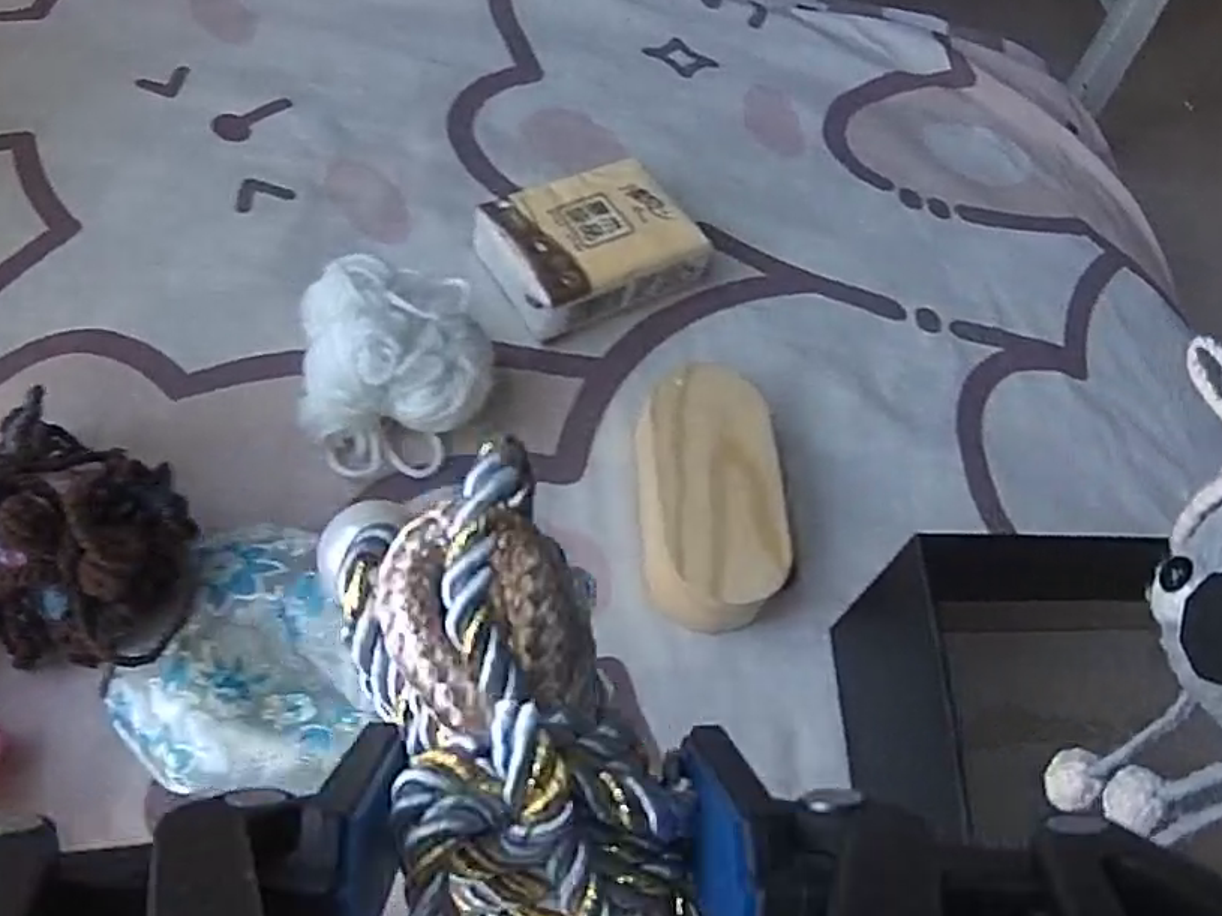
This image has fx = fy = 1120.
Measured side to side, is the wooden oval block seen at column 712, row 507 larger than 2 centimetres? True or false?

True.

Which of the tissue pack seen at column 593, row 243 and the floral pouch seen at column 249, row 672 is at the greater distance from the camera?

The tissue pack.

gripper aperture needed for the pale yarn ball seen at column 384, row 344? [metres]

Approximately 0.062 metres.

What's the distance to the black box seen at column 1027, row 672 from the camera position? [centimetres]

Approximately 37.0 centimetres.

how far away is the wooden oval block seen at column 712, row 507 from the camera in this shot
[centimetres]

Approximately 36.2 centimetres.

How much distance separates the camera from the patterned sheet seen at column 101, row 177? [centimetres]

Approximately 43.2 centimetres.

